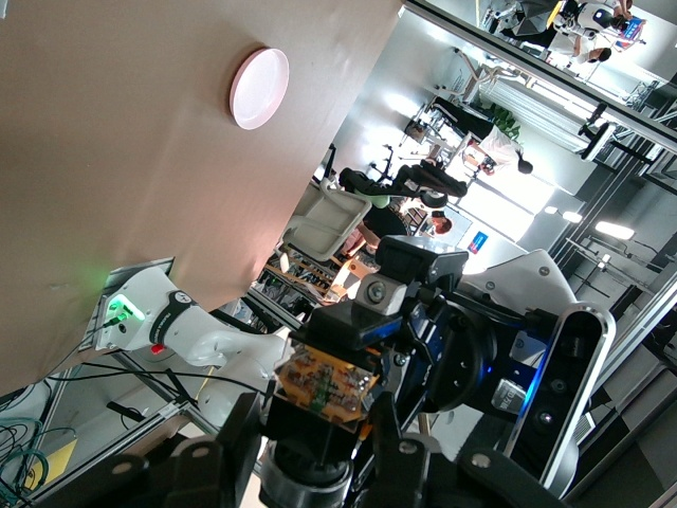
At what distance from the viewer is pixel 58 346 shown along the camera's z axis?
84.3 centimetres

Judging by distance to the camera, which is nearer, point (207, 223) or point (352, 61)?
point (207, 223)

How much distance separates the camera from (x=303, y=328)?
0.150 metres

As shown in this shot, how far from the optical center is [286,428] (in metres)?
0.140

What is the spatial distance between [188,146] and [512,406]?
0.777 m

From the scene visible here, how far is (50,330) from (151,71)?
1.753 ft

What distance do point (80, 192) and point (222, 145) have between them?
340 millimetres

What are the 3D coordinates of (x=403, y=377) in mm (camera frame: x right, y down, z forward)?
(35, 68, 235)

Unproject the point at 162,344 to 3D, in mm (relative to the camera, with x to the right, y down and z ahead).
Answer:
(-401, 192, 912)

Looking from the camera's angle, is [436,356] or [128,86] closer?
[436,356]

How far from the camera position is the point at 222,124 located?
88.8 cm

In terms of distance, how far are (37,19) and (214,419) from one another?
28.95 inches

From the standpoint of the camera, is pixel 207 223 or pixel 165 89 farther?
pixel 207 223

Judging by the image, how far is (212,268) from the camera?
4.089 feet

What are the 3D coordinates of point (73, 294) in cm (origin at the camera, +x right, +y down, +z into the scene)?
(-52.3, 7.1, 79.2)

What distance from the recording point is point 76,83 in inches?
22.02

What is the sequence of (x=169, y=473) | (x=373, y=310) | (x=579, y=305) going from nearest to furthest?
(x=169, y=473), (x=373, y=310), (x=579, y=305)

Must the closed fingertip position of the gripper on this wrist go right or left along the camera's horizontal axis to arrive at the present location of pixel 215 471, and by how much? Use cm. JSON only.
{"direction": "left", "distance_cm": 2.3}

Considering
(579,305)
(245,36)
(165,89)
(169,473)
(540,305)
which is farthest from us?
(245,36)

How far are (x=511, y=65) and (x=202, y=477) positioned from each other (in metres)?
1.472

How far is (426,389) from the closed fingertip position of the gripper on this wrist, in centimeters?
10.6

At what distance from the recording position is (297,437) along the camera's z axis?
0.456ft

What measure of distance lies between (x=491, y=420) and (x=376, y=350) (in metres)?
0.248

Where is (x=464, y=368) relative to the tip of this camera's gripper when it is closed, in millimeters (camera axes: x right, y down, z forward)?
(84, 4, 80)

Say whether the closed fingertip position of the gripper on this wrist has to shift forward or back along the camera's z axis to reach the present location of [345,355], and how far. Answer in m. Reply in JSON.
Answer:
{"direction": "back", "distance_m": 0.025}

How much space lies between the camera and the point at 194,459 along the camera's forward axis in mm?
112

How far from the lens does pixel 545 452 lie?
23.7 cm
